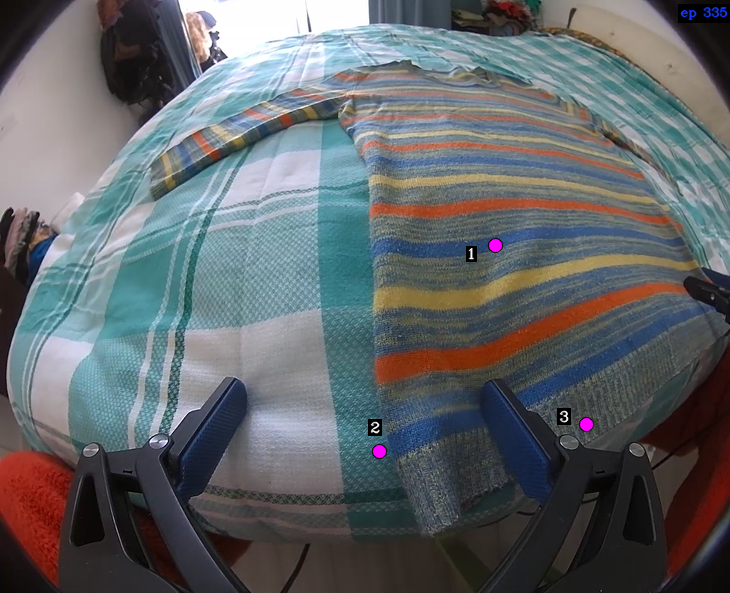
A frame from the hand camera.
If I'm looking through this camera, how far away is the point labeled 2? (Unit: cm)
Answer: 8.5 cm or so.
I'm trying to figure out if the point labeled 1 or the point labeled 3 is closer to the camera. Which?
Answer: The point labeled 3 sits closer.
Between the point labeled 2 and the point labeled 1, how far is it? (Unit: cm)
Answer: It's about 10.8 cm.
